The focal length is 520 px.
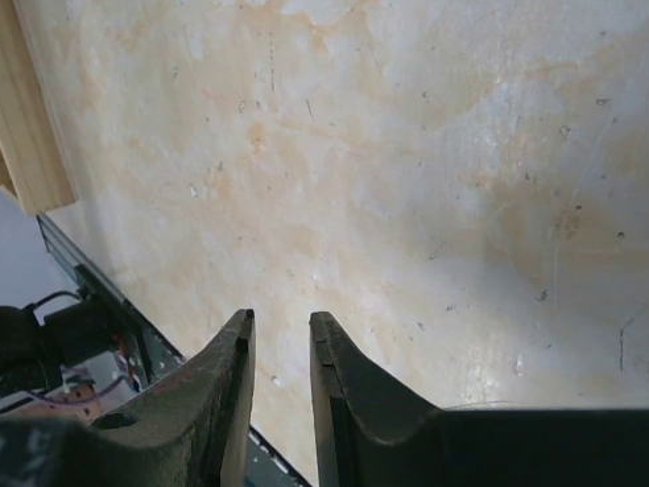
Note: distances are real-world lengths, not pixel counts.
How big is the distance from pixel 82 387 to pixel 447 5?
0.901 meters

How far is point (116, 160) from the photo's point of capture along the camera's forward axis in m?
0.378

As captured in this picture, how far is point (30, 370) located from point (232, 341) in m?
0.463

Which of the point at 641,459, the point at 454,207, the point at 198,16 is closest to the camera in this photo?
the point at 641,459

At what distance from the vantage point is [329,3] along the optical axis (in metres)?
0.161

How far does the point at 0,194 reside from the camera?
0.731m

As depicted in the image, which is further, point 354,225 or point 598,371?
point 354,225

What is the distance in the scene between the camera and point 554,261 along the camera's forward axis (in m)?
0.133

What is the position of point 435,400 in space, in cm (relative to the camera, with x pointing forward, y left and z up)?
(18.8, -4.0, -5.7)

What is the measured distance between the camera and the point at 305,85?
18.3 cm

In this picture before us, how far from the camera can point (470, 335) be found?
0.164 metres

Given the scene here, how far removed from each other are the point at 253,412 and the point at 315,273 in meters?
0.159

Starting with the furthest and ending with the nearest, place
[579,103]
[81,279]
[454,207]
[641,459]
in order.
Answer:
1. [81,279]
2. [454,207]
3. [579,103]
4. [641,459]

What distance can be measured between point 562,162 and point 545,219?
0.050ft

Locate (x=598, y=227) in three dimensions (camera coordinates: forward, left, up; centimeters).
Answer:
(12.1, -6.3, 0.4)

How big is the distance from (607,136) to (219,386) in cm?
9.5

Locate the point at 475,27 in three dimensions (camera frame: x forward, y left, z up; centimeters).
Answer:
(12.7, -3.6, 5.2)

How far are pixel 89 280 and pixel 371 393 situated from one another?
57.7 cm

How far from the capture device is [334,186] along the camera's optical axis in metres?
0.191

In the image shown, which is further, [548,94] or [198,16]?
[198,16]

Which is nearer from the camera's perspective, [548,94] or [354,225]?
[548,94]

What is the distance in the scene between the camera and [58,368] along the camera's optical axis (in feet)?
1.655

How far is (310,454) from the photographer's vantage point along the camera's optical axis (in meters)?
0.291
